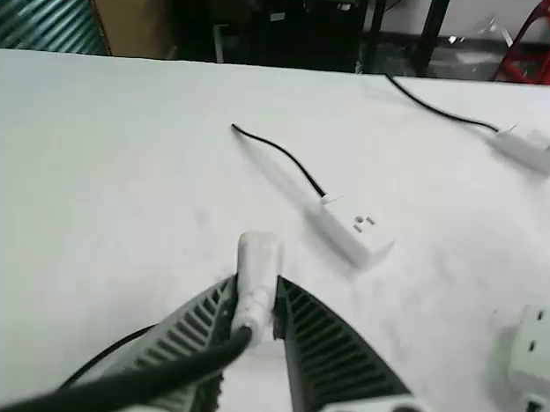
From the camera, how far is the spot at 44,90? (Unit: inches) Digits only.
18

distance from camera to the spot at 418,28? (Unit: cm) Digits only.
219

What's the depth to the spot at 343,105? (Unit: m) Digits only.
0.45

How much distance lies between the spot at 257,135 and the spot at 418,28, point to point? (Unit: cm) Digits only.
215

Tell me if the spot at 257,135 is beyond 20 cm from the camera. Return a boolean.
True

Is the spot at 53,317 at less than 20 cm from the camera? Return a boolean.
False

